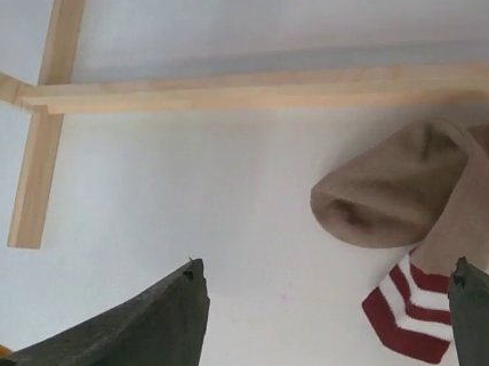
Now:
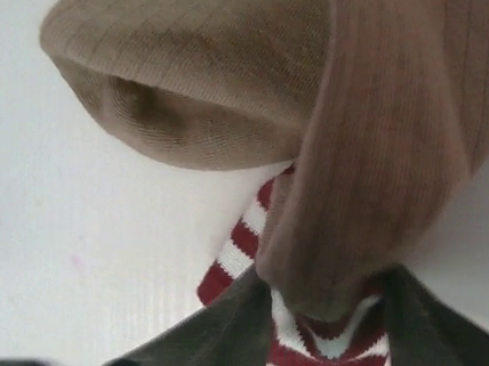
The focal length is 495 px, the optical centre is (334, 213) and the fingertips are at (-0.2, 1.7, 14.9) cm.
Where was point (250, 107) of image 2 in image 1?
[407, 214]
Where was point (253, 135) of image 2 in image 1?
[403, 230]
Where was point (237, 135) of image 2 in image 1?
[395, 229]
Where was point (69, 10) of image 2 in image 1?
[342, 171]
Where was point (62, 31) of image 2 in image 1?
[333, 181]
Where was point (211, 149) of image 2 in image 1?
[383, 236]
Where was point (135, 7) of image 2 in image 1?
[369, 169]
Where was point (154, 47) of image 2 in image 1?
[370, 187]
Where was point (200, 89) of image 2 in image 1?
[386, 206]
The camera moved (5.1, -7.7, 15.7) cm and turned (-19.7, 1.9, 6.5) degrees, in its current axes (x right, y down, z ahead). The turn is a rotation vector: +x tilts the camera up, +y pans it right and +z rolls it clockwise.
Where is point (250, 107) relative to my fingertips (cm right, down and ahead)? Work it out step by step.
Match in image 1: (407, 214)
Lens distortion: small
Without the rotation = (407, 214) rotated by (19.7, -1.9, -6.5) degrees = (384, 30)
Shift in x = 384 − 250 = 134 px
Pixels from centre = 384 − 334 = 50 px
Depth = (focal length × move right − pixels from centre × move ahead) / shift = (495 × 5.1 − 50 × 15.7) / 134 = (2524.5 − 785) / 134 = 1739.5 / 134 = 13.0 cm
Right of the camera = (x − centre x) × depth / focal length = (250 − 334) × 13.0 / 495 = -2.2 cm
Down from the camera = (y − centre y) × depth / focal length = (107 − 213) × 13.0 / 495 = -2.8 cm
Offset = (right, down, depth) − fingertips = (-2.2, -2.8, 13.0) − (-0.2, 1.7, 14.9) = (-2.0, -4.5, -1.9) cm
If I closed now, would that point be between the fingertips? no
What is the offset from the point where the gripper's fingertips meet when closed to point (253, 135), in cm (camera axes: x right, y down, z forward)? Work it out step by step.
Match in image 1: (403, 230)
Lens distortion: small
Without the rotation = (403, 230) rotated by (19.7, -1.9, -6.5) degrees = (381, 48)
Shift in x = 381 − 253 = 128 px
Pixels from centre = 381 − 334 = 47 px
Depth = (focal length × move right − pixels from centre × move ahead) / shift = (495 × 5.1 − 47 × 15.7) / 128 = (2524.5 − 737.9) / 128 = 1786.6 / 128 = 14.0 cm
Right of the camera = (x − centre x) × depth / focal length = (253 − 334) × 14.0 / 495 = -2.3 cm
Down from the camera = (y − centre y) × depth / focal length = (135 − 213) × 14.0 / 495 = -2.2 cm
Offset = (right, down, depth) − fingertips = (-2.3, -2.2, 14.0) − (-0.2, 1.7, 14.9) = (-2.1, -3.9, -0.9) cm
If I closed now, would that point be between the fingertips? no
